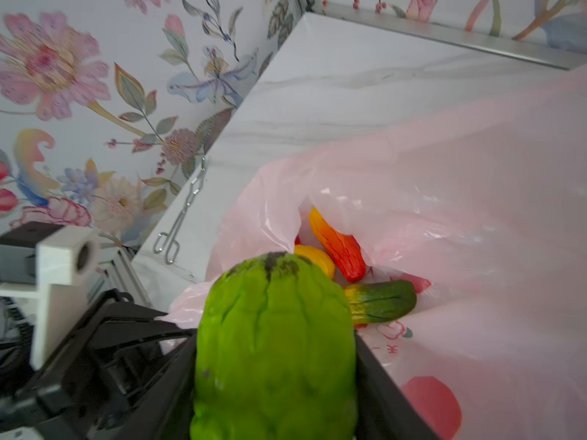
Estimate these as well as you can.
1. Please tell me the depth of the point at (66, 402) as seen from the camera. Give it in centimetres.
14cm
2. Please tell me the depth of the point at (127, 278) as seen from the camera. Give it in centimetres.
56cm
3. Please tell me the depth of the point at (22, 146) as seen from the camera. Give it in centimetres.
37cm
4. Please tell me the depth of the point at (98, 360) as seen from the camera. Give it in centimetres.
16cm
